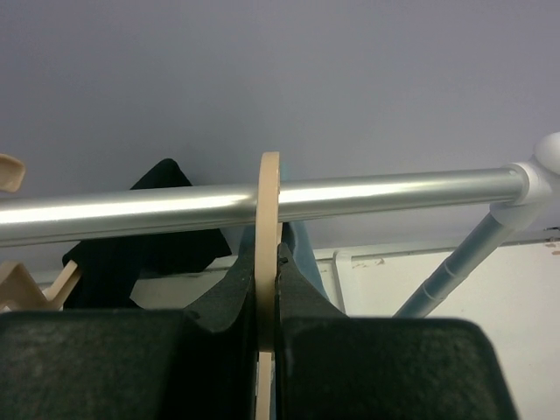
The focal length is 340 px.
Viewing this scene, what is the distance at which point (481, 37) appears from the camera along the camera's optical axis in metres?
0.36

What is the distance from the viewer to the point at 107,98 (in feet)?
1.10

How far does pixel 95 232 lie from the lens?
136 mm

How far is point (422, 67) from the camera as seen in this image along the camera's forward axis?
0.38 meters

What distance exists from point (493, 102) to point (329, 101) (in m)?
0.23

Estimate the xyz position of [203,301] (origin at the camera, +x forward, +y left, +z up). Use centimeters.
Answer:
(9.0, 2.2, -2.3)

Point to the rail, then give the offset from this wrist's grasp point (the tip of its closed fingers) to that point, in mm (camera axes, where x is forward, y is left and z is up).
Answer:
(393, 186), offset (20, -61, 37)

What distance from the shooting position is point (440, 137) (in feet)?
1.55

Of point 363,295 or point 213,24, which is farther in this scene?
point 363,295

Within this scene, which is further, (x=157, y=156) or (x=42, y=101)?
(x=157, y=156)

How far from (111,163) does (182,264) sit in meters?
0.20

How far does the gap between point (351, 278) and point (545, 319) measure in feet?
1.20

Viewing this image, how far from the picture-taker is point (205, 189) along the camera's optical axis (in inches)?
5.95

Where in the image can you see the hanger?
(269, 188)

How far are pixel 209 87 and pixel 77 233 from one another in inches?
10.04

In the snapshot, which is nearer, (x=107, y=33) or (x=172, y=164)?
(x=107, y=33)

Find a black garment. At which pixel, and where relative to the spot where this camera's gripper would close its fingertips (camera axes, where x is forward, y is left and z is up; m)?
(130, 249), offset (0.150, 0.128, -0.008)

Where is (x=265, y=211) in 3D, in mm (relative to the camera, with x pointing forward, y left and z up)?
(112, 7, 0)

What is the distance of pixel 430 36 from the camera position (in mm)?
350

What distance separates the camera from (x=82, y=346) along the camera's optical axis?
33 millimetres
